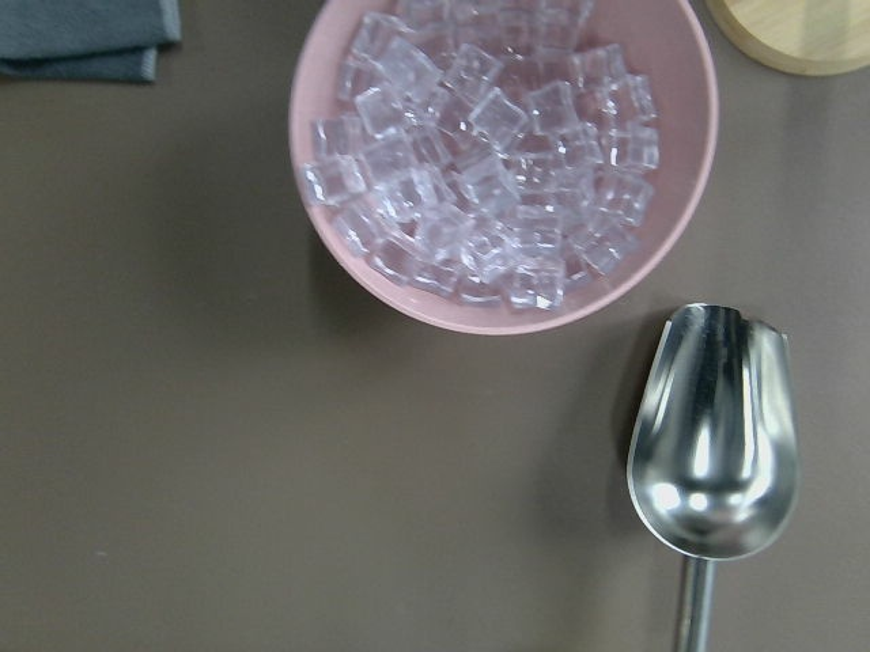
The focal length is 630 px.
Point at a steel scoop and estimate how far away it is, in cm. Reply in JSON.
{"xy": [714, 472], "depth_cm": 37.5}
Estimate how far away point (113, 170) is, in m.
0.405
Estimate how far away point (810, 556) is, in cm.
41.5
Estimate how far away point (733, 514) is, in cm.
37.4
